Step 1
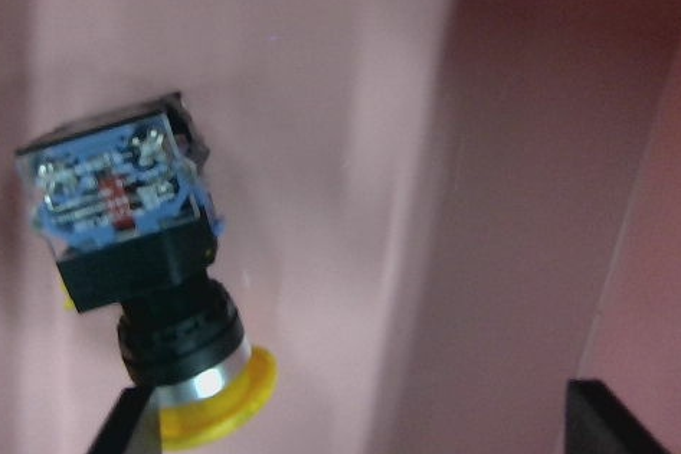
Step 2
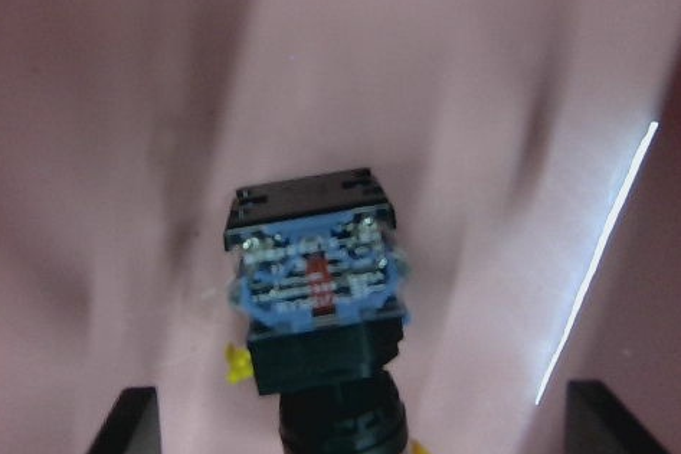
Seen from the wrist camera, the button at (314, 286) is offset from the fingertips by 1 cm left.
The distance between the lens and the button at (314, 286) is 13 cm.
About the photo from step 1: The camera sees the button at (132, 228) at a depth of 14 cm.
